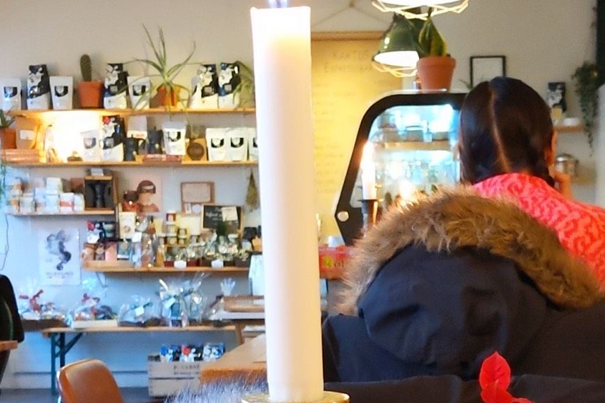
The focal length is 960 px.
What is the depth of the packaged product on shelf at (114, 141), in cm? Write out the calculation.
Endpoints: (113, 115), (113, 162)
Actual size ≈ 33.0 cm
Size in pixels = 162 − 115 = 47 px
Distance from the camera = focal length × actual size / size in pixels = 960 × 33.0 / 47 = 674.0 cm
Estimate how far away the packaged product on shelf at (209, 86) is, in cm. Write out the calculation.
Endpoints: (208, 63), (208, 109)
Actual size ≈ 31.5 cm
Size in pixels = 109 − 63 = 46 px
Distance from the camera = focal length × actual size / size in pixels = 960 × 31.5 / 46 = 657.4 cm
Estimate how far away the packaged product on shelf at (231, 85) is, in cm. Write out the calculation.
Endpoints: (229, 62), (231, 109)
Actual size ≈ 32.3 cm
Size in pixels = √((231 − 229)² + (109 − 62)²) = 47 px
Distance from the camera = focal length × actual size / size in pixels = 960 × 32.3 / 47 = 659.7 cm
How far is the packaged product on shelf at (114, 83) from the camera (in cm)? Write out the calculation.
Endpoints: (116, 63), (116, 109)
Actual size ≈ 31.9 cm
Size in pixels = 109 − 63 = 46 px
Distance from the camera = focal length × actual size / size in pixels = 960 × 31.9 / 46 = 665.7 cm
